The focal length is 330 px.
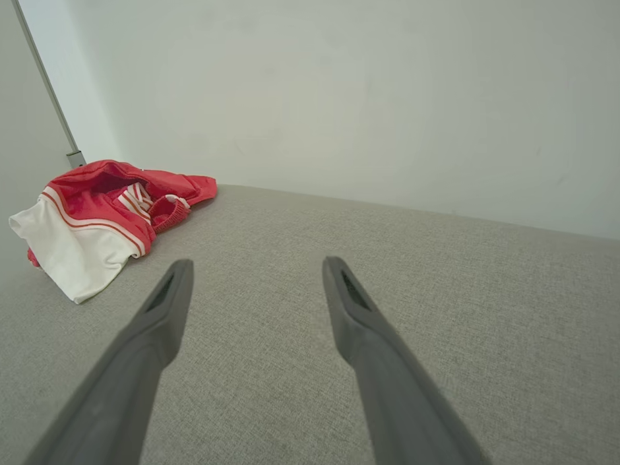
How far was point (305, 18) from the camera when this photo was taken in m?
0.55

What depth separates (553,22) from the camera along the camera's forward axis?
0.41 metres

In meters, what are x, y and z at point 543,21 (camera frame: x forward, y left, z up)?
(0.410, -0.268, 0.243)

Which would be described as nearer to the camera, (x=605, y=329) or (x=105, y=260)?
(x=605, y=329)

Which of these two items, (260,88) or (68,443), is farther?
(260,88)

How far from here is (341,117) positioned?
587 mm

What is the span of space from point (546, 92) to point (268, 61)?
0.43 metres

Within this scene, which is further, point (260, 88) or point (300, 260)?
point (260, 88)

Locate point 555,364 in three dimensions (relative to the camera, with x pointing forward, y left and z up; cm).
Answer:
(19.1, -14.0, -7.5)

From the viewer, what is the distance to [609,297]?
0.771ft

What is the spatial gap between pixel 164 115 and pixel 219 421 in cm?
84.6

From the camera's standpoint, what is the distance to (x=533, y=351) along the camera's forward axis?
0.20 m

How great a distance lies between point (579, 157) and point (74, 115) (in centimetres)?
121.0

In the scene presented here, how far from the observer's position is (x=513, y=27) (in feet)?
1.40

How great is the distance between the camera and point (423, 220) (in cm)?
36.3

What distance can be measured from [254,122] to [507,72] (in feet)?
1.44

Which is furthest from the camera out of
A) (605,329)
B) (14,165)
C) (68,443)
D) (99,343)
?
(14,165)

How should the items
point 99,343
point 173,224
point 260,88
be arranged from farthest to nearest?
point 260,88 → point 173,224 → point 99,343

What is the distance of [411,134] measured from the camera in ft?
1.76

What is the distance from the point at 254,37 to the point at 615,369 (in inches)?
26.27

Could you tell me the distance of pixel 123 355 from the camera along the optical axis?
6.6 centimetres

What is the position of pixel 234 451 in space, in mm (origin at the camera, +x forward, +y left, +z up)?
(164, 41, -121)

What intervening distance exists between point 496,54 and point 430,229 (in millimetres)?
268
